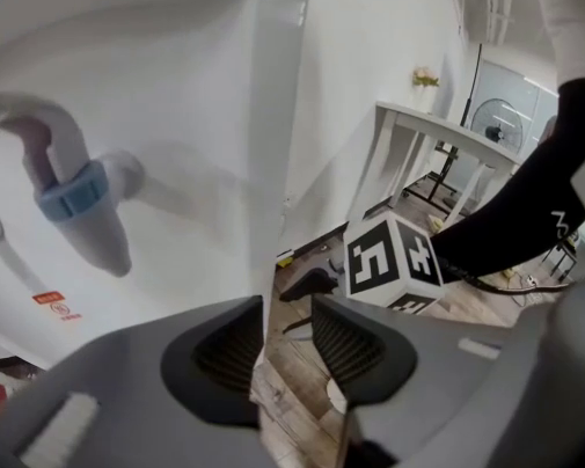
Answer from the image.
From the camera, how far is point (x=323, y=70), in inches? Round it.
around 14 inches
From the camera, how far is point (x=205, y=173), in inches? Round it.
around 3 inches
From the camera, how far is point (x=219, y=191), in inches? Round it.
around 4 inches
